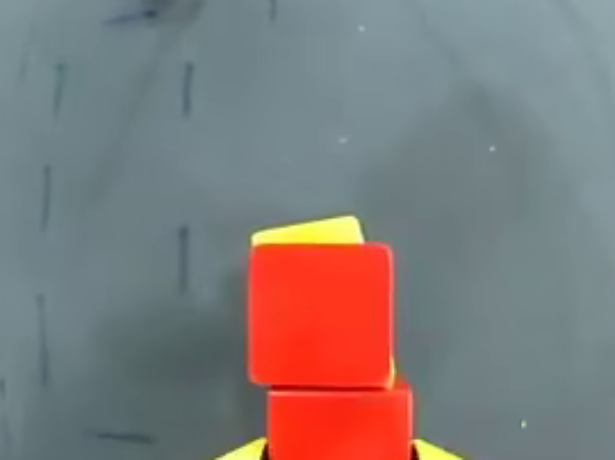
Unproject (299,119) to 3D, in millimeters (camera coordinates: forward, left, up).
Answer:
(236, 4, 55)

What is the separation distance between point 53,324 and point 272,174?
5.45 inches

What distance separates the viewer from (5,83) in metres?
0.257

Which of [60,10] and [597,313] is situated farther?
[60,10]

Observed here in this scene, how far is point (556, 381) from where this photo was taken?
0.201 metres

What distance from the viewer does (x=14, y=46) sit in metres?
0.263

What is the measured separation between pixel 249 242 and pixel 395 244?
68mm

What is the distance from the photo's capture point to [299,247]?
0.321 ft

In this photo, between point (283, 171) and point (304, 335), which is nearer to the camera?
point (304, 335)

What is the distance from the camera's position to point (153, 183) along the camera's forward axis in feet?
0.768

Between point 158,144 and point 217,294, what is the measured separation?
0.277ft

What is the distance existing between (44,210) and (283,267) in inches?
7.79

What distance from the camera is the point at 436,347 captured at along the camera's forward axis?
0.686 feet

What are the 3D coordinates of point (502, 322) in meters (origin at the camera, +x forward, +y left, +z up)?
(0.209, -0.091, -0.043)

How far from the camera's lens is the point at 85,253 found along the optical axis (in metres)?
0.229

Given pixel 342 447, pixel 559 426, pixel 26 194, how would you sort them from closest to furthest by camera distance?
1. pixel 342 447
2. pixel 559 426
3. pixel 26 194

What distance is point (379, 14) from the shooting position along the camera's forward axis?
24.6 cm

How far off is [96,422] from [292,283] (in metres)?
0.177

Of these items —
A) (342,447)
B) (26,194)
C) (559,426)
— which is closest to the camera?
(342,447)

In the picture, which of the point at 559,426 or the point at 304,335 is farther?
the point at 559,426

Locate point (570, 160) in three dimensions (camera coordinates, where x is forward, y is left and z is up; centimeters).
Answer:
(22.3, -13.7, 3.9)

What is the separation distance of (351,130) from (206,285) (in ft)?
0.337

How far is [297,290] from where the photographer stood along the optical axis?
0.097 metres
